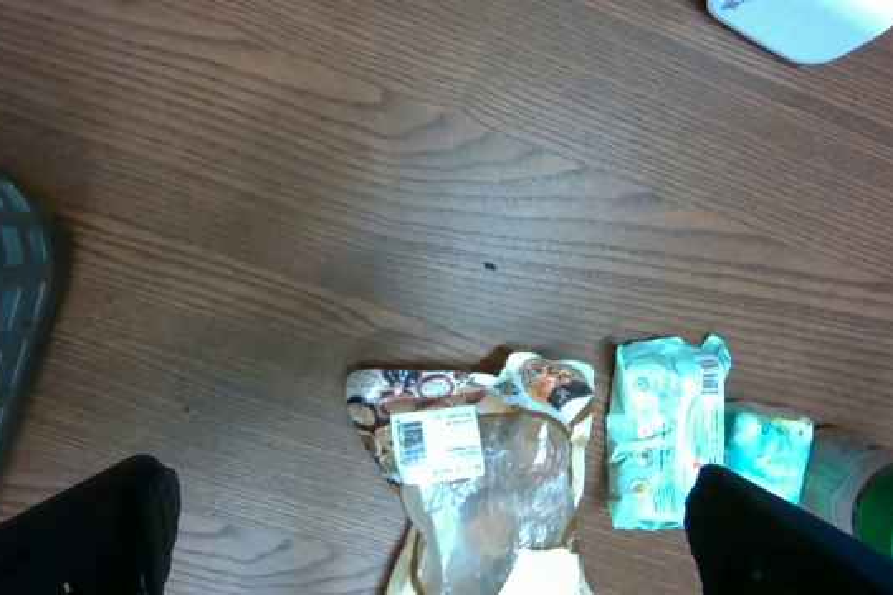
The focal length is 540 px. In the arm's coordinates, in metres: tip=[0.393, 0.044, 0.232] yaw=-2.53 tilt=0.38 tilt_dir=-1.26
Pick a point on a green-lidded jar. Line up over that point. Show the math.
Green-lidded jar: pixel (880, 495)
Where the gripper would land: (381, 316)
Offset right in the picture ≈ 0.280 m
Offset up in the picture ≈ -0.094 m
Picture right, in the arm's axes = (cos(yaw), sin(yaw)) = (cos(-2.53), sin(-2.53)) = (-0.819, -0.574)
Picture up, in the arm's axes = (-sin(yaw), cos(yaw)) = (0.574, -0.819)
Move = offset right × picture right + offset up × picture up = 0.280 × (-0.819, -0.574) + (-0.094) × (0.574, -0.819) = (-0.283, -0.084) m
Target = tip + move = (0.393, 0.044) + (-0.283, -0.084) = (0.110, -0.040) m
Distance to move = √((-0.283)² + (-0.084)²) = 0.295 m
Lined up already (within 0.02 m)? 0.295 ≥ 0.02, so no
